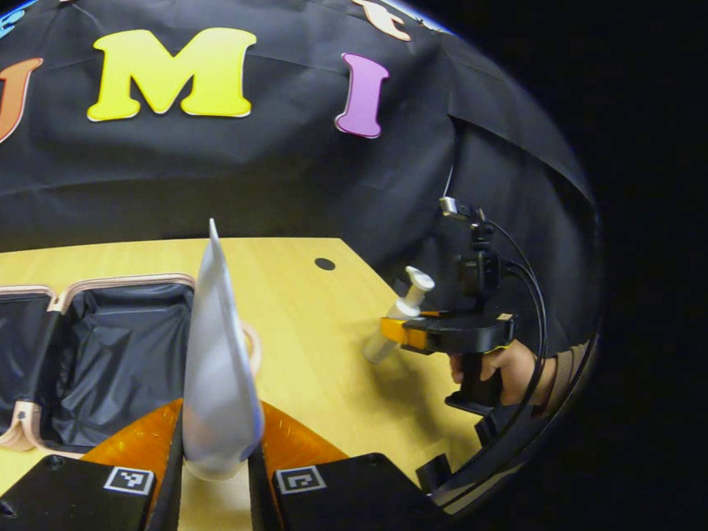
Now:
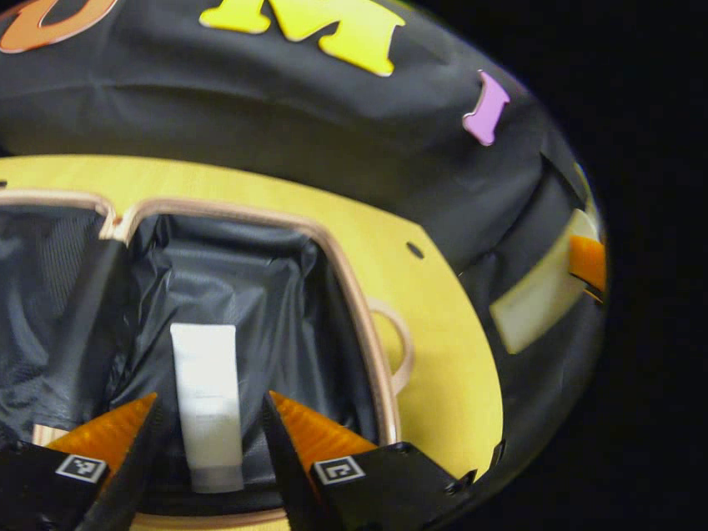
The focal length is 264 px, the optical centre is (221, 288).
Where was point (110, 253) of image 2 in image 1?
[53, 320]
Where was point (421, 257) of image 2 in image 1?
[332, 267]
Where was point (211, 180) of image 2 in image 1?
[134, 252]
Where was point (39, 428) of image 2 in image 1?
[21, 407]
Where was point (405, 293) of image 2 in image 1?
[306, 305]
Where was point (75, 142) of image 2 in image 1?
[33, 238]
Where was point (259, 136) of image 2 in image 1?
[161, 209]
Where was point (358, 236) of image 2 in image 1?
[256, 267]
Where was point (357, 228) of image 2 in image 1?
[255, 261]
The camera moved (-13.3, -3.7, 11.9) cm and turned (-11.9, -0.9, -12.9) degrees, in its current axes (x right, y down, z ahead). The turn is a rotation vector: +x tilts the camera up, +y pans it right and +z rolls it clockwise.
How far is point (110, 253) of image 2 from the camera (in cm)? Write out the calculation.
Same point in image 1: (53, 320)
Lens distortion: too large to triangulate
Estimated depth ~ 18.1 cm
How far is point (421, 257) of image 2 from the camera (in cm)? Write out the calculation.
Same point in image 1: (332, 267)
Lens distortion: too large to triangulate
Estimated depth ~ 44.5 cm
